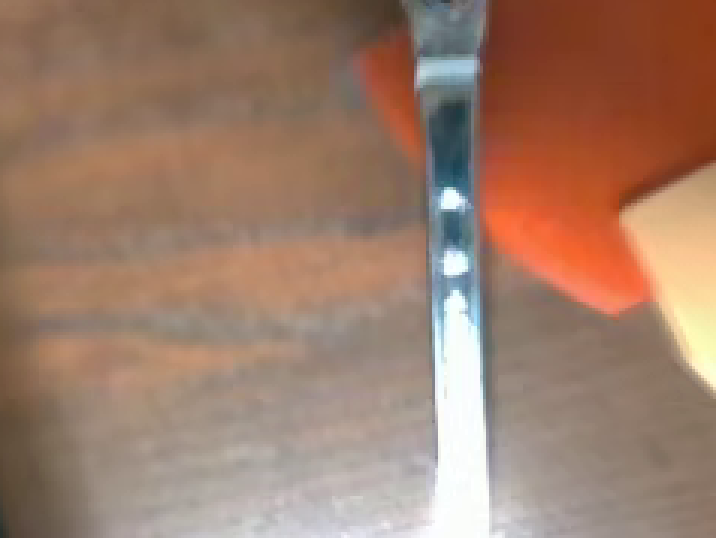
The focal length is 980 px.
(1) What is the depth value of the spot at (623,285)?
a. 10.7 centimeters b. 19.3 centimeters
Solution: b.
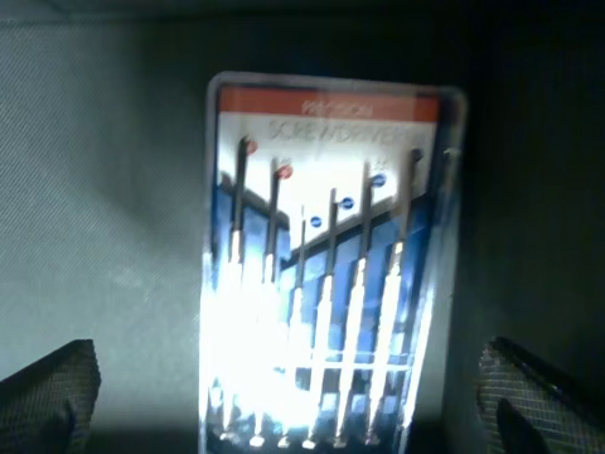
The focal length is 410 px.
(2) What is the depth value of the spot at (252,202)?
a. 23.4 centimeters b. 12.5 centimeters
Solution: b.
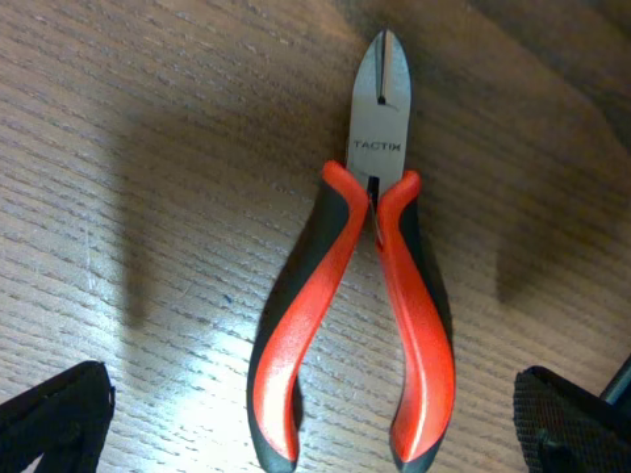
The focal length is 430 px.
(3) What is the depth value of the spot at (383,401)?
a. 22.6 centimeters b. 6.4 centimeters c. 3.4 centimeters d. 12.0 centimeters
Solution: d.
